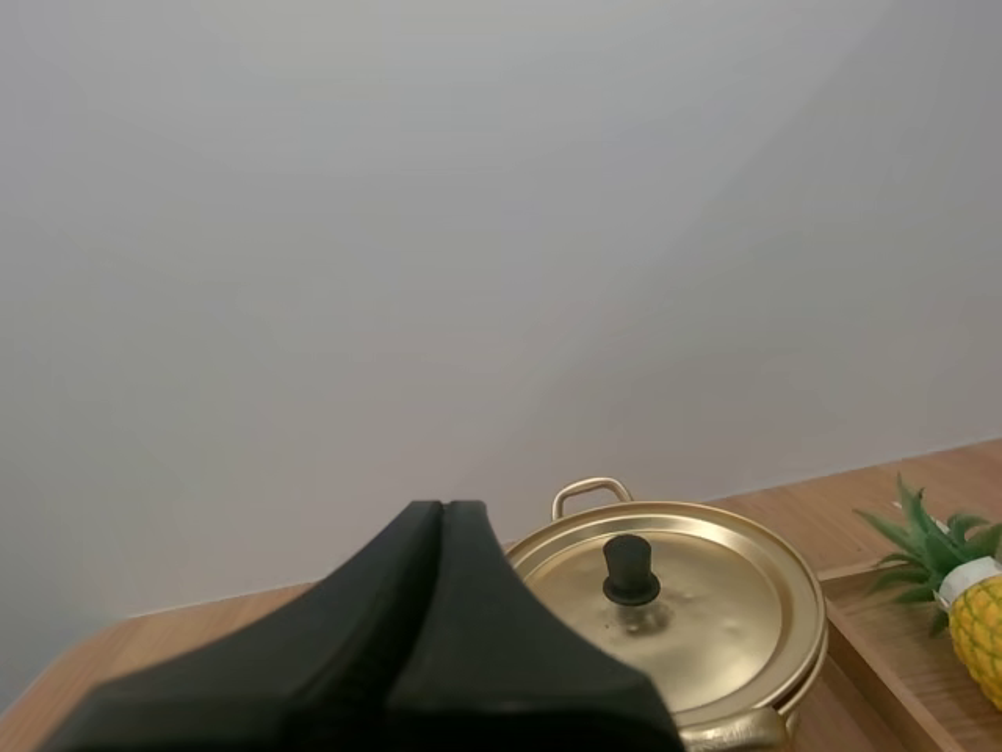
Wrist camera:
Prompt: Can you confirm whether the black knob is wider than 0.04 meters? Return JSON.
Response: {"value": false}

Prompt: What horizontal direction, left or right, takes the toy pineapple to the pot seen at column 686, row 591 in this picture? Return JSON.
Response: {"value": "left"}

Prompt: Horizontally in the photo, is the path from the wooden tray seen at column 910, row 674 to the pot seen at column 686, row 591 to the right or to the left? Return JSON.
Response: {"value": "left"}

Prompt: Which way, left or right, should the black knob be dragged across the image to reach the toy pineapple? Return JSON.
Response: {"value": "right"}

